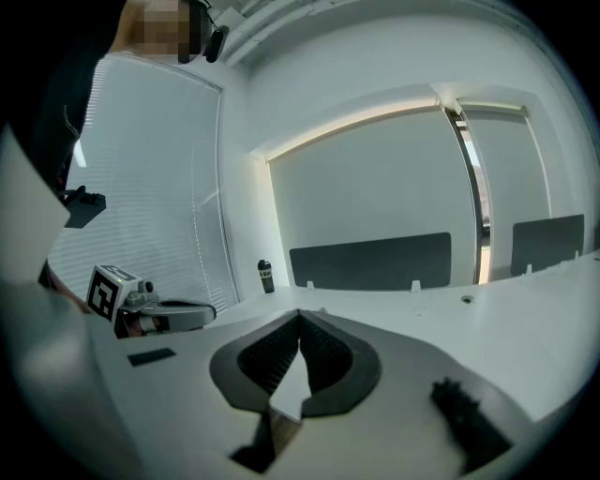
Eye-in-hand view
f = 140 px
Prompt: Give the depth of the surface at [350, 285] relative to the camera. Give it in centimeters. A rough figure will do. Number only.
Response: 67

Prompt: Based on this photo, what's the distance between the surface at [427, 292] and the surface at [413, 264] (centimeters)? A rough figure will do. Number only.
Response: 14

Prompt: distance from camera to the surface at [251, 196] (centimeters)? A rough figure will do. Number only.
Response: 93

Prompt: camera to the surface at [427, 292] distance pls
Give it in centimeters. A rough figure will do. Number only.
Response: 47

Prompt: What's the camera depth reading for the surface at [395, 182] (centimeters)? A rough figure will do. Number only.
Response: 65

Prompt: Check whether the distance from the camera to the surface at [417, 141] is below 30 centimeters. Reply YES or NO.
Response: NO

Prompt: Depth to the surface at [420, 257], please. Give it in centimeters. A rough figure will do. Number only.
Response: 49

